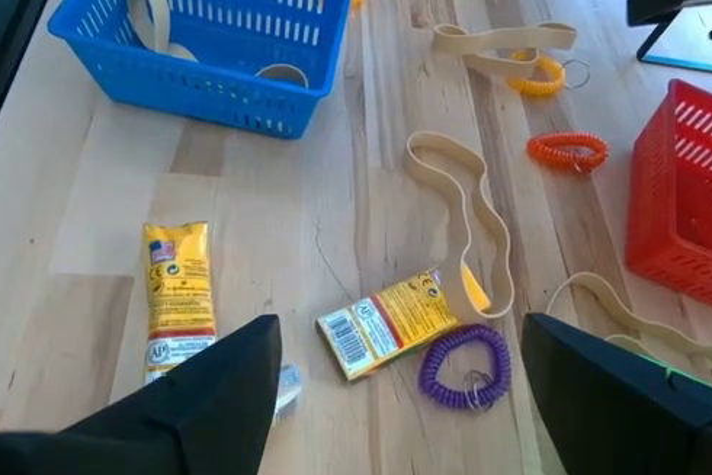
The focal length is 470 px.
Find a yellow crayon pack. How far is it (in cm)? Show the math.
Pixel: (179, 299)
Edge pixels: (149, 301), (213, 301)
Size in pixels = 213 - 149 = 64 px
Real size ~ 3.0 cm
Distance = focal length * real size / size in pixels = 470 * 3.0 / 64 = 22.0 cm
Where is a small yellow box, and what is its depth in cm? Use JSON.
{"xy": [387, 323], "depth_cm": 25.5}
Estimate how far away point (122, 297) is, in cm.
24.7
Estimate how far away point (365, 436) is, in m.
0.240
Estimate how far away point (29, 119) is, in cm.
28.3
